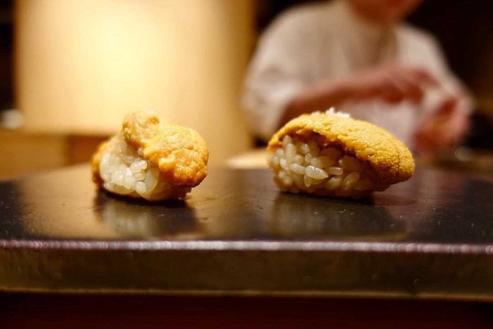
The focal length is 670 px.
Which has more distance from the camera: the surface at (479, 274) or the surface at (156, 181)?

The surface at (156, 181).

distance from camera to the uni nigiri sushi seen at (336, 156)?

Approx. 275 millimetres.

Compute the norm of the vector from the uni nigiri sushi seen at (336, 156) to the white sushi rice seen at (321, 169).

Approx. 8 millimetres.

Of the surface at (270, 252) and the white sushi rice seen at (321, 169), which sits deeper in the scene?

The white sushi rice seen at (321, 169).

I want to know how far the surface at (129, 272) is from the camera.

Approx. 209 millimetres.

